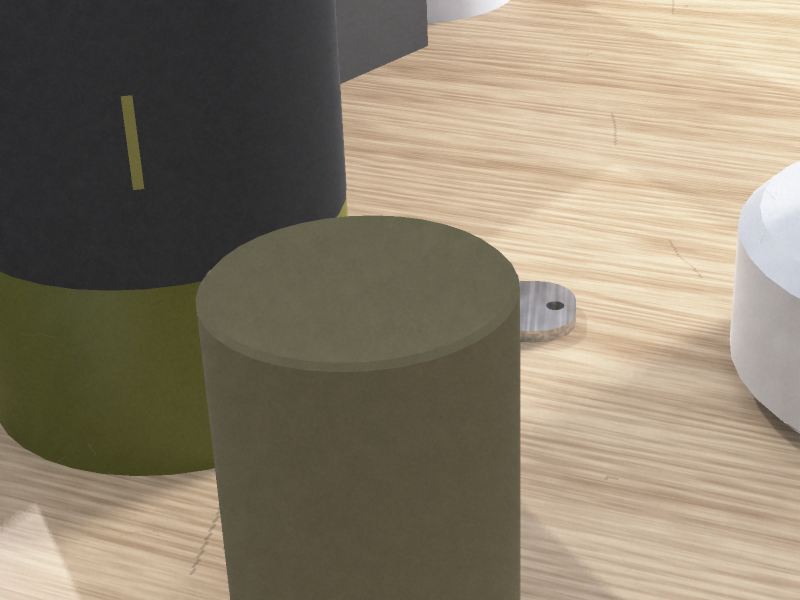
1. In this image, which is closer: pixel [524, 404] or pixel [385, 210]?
Pixel [524, 404].
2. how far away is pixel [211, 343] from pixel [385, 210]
Around 22.5 cm.
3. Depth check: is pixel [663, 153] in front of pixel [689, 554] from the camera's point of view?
No.
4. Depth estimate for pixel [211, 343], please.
Around 17.0 cm.
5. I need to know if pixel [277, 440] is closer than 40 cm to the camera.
Yes.
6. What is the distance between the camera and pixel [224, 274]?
Around 18.0 cm.
